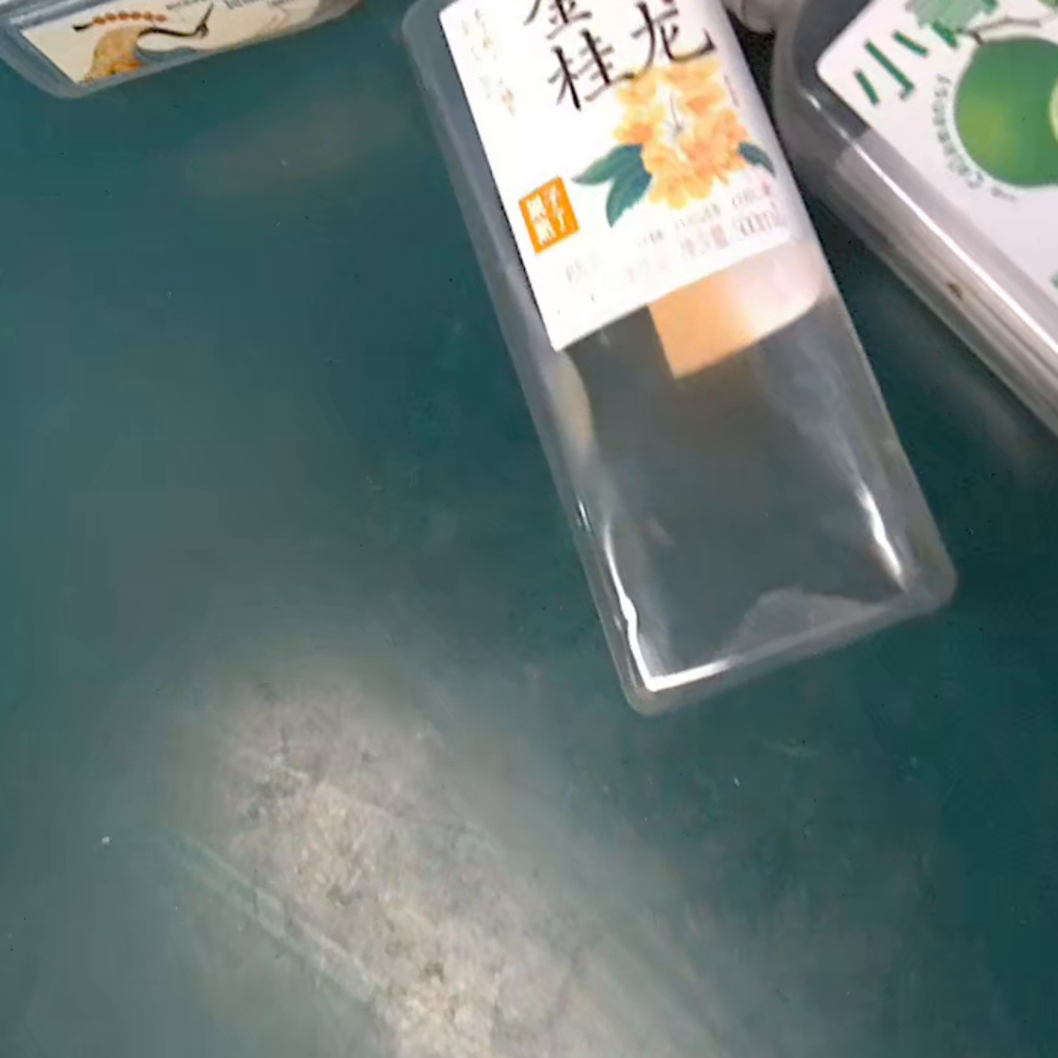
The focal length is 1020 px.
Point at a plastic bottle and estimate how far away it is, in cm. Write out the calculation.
Position in the image: (712, 423)
Edges: (497, 301), (793, 186)
Span in the image = √((793 - 497)² + (301 - 186)²) = 318 px
Physical span ≈ 6.4 cm
Depth = focal length · physical span / span in the image = 1020 · 6.4 / 318 = 20.5 cm
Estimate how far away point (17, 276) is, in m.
0.32
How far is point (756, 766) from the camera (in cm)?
24.4
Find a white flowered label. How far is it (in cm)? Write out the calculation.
Position in the image: (612, 96)
Edges: (489, 164), (745, 70)
Span in the image = √((745 - 489)² + (164 - 70)²) = 273 px
Physical span ≈ 5.6 cm
Depth = focal length · physical span / span in the image = 1020 · 5.6 / 273 = 20.9 cm
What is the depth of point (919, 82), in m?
0.21
